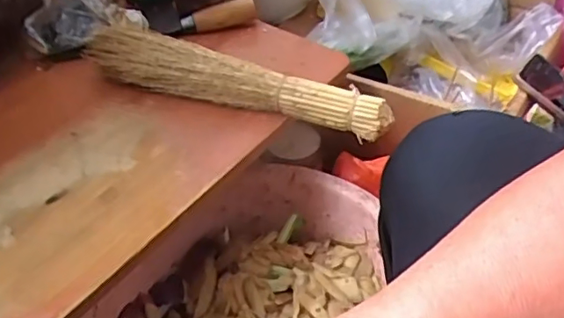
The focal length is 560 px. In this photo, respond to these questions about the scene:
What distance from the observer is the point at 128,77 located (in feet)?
2.144

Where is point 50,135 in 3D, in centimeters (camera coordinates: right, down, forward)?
(-25.5, -2.6, 62.0)

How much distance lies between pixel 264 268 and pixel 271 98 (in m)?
0.215

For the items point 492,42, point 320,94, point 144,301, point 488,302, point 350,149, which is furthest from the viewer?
point 492,42

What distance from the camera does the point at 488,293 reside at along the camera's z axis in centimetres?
24.3

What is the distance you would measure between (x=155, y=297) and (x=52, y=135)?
24.2 centimetres

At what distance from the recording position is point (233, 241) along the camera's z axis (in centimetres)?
72.6

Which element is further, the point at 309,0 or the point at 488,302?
the point at 309,0

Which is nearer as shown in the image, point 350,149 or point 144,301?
point 144,301

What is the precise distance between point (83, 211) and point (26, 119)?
0.556ft

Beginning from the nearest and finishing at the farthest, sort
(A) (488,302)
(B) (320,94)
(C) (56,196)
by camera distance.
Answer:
(A) (488,302)
(C) (56,196)
(B) (320,94)

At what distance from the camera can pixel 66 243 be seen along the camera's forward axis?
51.2 centimetres

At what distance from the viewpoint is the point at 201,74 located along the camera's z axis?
62.4 centimetres

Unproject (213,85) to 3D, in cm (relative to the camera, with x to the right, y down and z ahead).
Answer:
(-7.6, -8.2, 62.8)

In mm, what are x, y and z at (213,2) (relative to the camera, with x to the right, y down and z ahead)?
(-91, -211, 757)

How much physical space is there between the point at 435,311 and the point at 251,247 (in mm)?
481

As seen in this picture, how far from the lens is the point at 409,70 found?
0.914 m

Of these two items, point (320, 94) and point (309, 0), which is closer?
point (320, 94)

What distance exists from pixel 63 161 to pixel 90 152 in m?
0.029

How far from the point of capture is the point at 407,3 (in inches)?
32.83

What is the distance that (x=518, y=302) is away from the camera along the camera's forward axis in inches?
9.58

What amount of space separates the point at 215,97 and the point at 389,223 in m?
0.311

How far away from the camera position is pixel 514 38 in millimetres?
903
